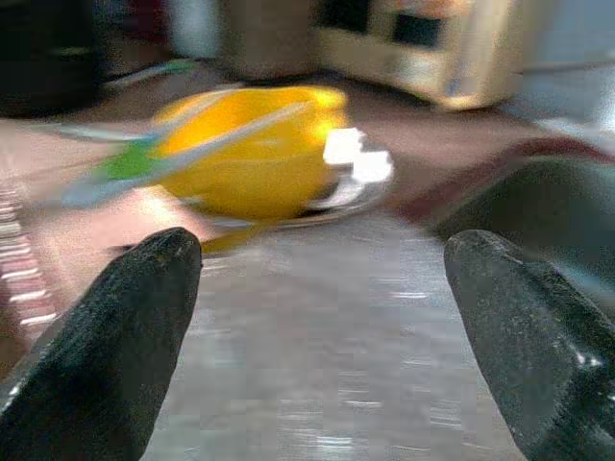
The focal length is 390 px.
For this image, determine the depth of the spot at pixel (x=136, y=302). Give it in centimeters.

6.7

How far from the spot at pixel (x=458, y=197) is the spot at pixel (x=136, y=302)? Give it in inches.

11.3

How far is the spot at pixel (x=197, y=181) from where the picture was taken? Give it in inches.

7.9

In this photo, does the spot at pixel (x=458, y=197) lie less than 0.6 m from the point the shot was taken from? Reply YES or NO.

YES.

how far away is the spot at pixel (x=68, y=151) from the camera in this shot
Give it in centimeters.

31.5

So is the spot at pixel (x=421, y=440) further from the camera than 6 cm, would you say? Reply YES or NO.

YES.

